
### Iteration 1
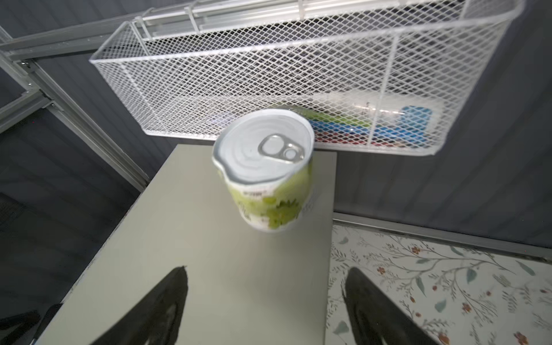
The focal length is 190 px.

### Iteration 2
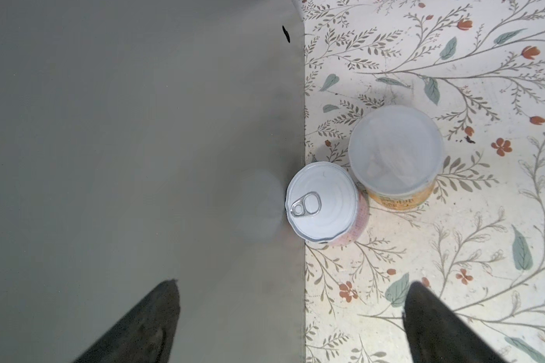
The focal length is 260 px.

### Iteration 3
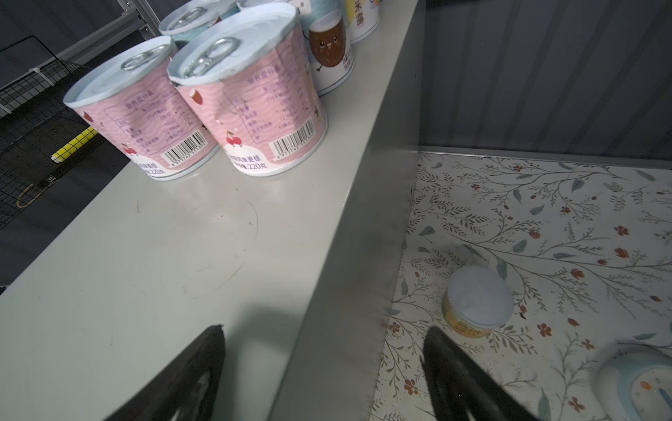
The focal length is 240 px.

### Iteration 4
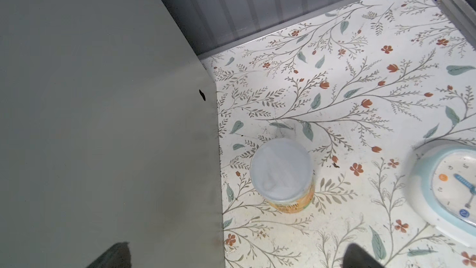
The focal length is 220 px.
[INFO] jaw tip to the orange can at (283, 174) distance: 176 mm
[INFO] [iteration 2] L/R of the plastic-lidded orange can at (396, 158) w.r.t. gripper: right
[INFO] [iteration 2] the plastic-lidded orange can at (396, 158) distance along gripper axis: 128 mm
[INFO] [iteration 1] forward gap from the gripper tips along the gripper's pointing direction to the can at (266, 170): 50 mm
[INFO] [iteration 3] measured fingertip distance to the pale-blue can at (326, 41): 172 mm
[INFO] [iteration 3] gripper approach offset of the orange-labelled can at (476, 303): 158 mm
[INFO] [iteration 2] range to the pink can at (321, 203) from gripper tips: 164 mm
